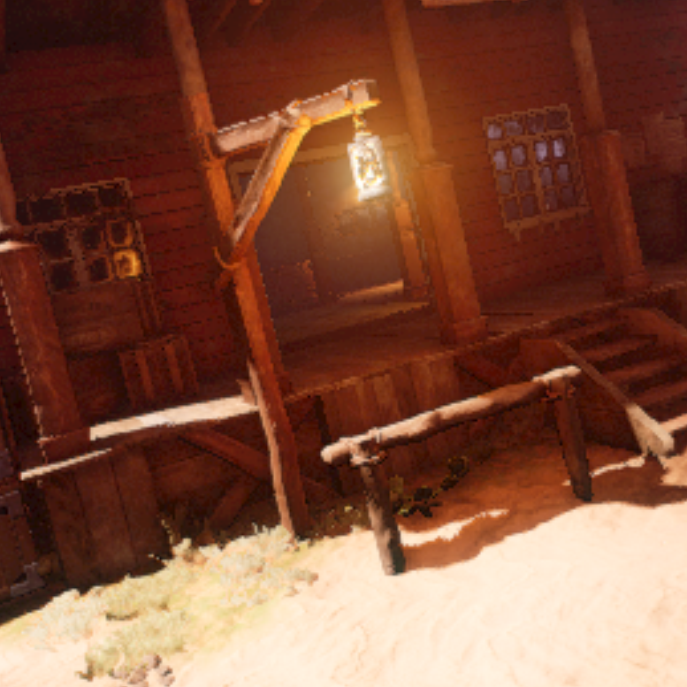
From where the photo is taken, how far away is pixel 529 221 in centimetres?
1127

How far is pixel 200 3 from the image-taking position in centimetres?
870

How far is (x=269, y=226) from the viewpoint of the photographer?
881 inches

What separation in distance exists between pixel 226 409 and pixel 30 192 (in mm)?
3677

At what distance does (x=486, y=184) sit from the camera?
36.3 feet

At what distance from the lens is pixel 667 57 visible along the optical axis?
39.6 ft

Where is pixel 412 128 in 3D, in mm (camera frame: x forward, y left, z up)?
(7762, -661, 1994)

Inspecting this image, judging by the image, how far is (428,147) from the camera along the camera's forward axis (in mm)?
7783

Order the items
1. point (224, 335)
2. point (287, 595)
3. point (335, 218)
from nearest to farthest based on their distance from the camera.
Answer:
point (287, 595) → point (224, 335) → point (335, 218)

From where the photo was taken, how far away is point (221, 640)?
517 cm

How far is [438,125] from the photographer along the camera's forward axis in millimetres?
10799

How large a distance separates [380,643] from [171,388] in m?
4.48

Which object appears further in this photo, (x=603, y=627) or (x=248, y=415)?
(x=248, y=415)

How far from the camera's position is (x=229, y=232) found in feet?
19.6

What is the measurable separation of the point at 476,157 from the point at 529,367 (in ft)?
13.6

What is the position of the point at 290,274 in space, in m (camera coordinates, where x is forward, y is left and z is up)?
(19.70, 1.15, 1.62)

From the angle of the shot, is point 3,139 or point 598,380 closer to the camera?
point 598,380

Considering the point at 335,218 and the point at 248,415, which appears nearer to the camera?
the point at 248,415

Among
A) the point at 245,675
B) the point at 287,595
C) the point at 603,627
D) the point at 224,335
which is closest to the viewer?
the point at 603,627

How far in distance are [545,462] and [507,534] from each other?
1.50 metres

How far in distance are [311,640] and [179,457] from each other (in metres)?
2.64

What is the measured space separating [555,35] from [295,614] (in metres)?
9.12

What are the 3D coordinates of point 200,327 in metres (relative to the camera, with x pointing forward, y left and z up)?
(9.81, 1.59, 0.19)
